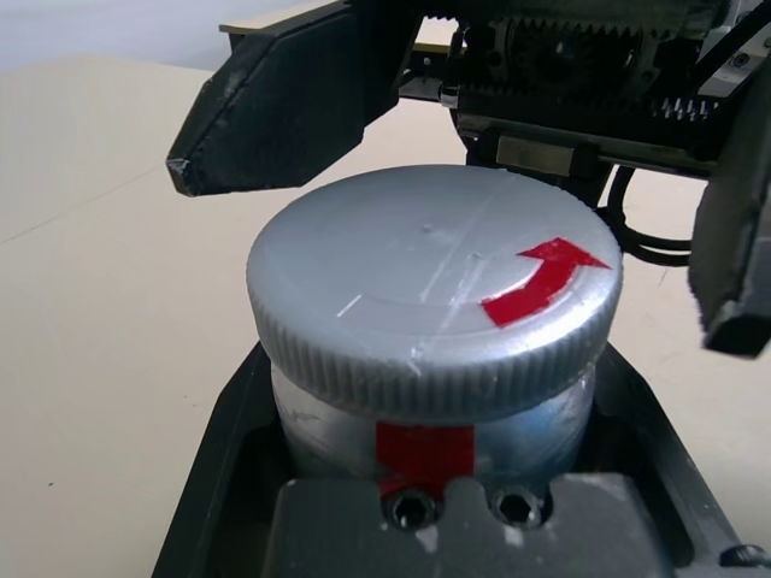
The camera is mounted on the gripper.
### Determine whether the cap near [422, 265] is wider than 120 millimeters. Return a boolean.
false

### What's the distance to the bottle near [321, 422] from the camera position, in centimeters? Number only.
7.3

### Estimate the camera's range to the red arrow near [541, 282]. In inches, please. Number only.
2.7

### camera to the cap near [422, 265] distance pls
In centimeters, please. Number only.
7.4

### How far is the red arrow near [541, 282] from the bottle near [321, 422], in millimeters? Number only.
39

